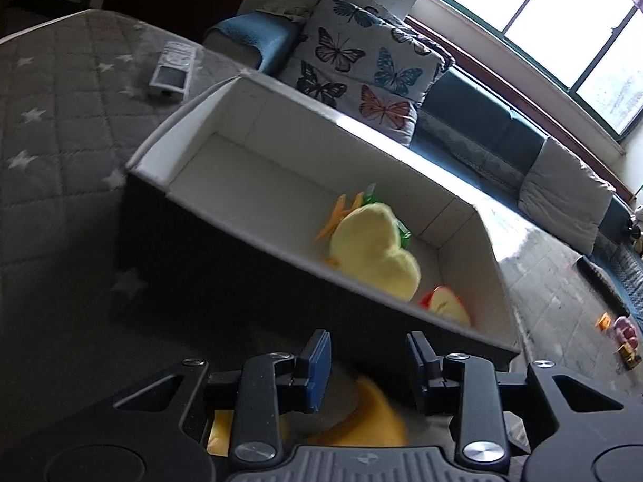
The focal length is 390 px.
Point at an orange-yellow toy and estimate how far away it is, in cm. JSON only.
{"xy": [367, 417], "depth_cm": 18.6}
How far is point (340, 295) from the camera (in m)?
0.21
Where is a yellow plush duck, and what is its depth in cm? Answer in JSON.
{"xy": [372, 252], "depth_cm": 27.8}
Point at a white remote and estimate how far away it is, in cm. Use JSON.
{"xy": [169, 70], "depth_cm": 38.4}
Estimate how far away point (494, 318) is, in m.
0.30
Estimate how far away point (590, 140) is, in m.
2.59
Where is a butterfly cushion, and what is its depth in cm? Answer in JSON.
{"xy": [362, 70], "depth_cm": 150.4}
